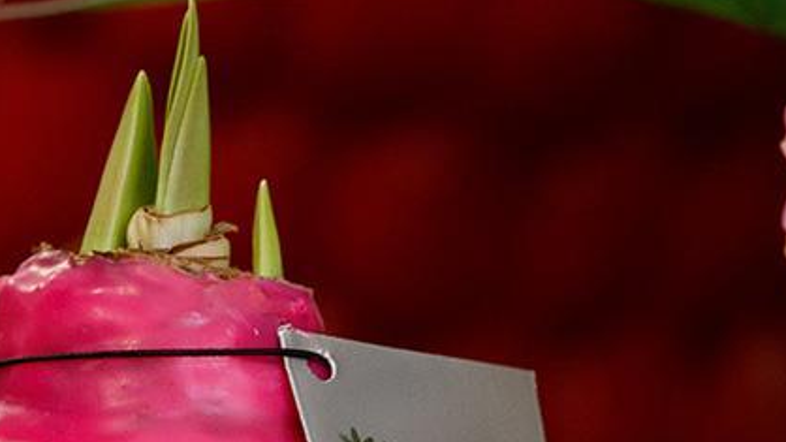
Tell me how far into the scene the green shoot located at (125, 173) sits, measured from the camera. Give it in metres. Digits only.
0.53
